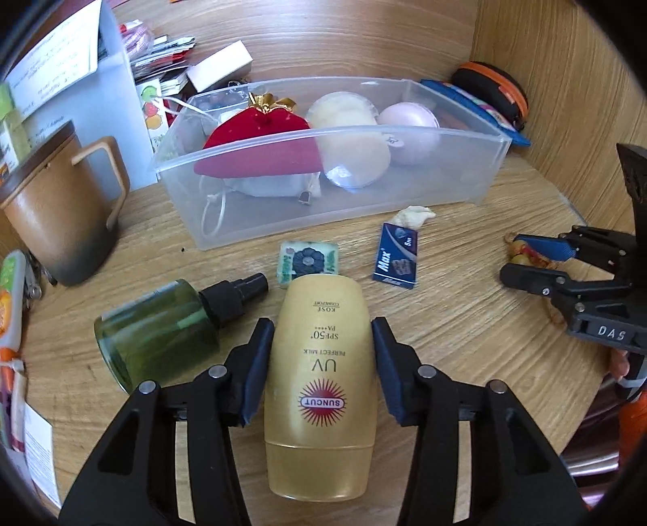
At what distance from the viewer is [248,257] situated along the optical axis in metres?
0.157

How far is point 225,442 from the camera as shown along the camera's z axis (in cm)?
4.8

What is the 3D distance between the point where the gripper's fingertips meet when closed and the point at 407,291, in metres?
0.056

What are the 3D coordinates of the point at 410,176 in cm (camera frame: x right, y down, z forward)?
(6.0, -6.0, 15.8)

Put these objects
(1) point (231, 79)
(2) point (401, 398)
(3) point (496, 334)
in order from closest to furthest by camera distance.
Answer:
(2) point (401, 398) < (3) point (496, 334) < (1) point (231, 79)

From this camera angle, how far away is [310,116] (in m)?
0.177

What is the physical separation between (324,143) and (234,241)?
8.8cm

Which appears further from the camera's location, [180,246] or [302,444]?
[180,246]

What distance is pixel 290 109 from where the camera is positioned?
0.532 ft

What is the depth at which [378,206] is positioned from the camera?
17.7cm

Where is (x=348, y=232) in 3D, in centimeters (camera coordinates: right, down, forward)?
(1.8, -2.1, 17.4)

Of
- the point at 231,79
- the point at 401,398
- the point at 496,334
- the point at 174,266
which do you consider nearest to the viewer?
the point at 401,398

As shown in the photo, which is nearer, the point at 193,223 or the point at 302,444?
the point at 302,444

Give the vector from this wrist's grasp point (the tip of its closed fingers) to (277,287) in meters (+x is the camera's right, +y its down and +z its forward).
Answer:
(-0.027, -0.020, 0.014)

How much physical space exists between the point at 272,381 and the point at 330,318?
0.035 metres

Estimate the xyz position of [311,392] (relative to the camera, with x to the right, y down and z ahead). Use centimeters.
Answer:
(-0.4, 4.8, 8.3)

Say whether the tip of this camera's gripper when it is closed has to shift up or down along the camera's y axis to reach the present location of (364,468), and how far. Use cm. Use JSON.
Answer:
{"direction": "down", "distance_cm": 4.8}

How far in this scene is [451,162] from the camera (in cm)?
15.5

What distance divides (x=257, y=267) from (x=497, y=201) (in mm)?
245

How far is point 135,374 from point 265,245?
0.114m

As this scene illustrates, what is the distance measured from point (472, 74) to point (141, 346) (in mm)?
522

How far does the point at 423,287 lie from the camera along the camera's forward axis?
0.484ft

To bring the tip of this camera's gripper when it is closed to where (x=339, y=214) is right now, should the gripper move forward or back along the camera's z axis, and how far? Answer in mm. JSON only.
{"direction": "forward", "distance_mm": 42}

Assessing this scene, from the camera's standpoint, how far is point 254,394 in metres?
0.073

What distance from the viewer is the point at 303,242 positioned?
0.149 m

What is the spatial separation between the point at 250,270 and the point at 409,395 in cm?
11.7

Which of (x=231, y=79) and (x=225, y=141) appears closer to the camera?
(x=225, y=141)
